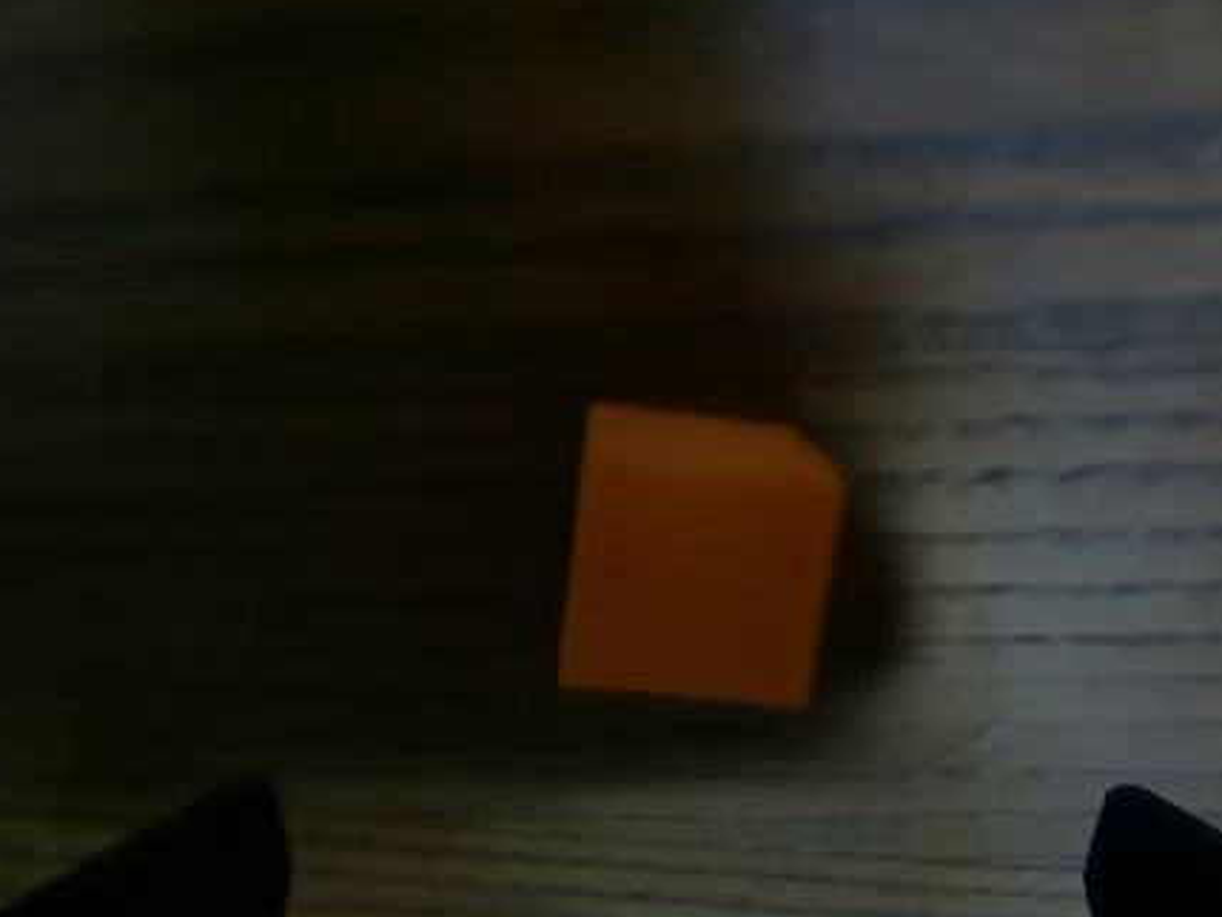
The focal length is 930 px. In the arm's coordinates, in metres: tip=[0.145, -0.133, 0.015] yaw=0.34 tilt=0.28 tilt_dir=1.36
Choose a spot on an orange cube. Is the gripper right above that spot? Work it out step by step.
Orange cube: pixel (710, 494)
Where the gripper would land: (659, 723)
Error right in the image ≈ 0.004 m
Error up in the image ≈ 0.038 m
Image right, in the arm's axes = (cos(yaw), sin(yaw)) = (cos(0.34), sin(0.34)) = (0.943, 0.333)
Image up, in the arm's axes = (-sin(yaw), cos(yaw)) = (-0.333, 0.943)
Move = error right × image right + error up × image up = 0.004 × (0.943, 0.333) + 0.038 × (-0.333, 0.943) = (-0.009, 0.037) m
Target = tip + move = (0.145, -0.133) + (-0.009, 0.037) = (0.136, -0.096) m
Distance to move = √((-0.009)² + 0.037²) = 0.038 m
Lined up (within 0.02 m)? 0.038 ≥ 0.02, so no
